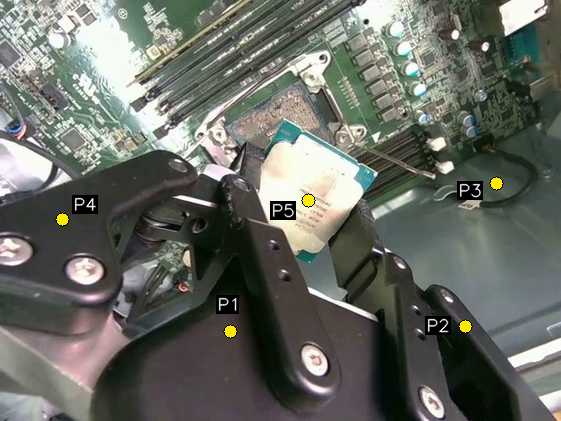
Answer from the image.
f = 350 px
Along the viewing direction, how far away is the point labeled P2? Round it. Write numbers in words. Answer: Ten centimetres
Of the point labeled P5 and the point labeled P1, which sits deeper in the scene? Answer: The point labeled P5
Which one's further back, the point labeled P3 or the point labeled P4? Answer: The point labeled P3
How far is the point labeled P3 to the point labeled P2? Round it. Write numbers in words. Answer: Sixteen centimetres
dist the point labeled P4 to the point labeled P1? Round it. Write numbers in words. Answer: Four centimetres
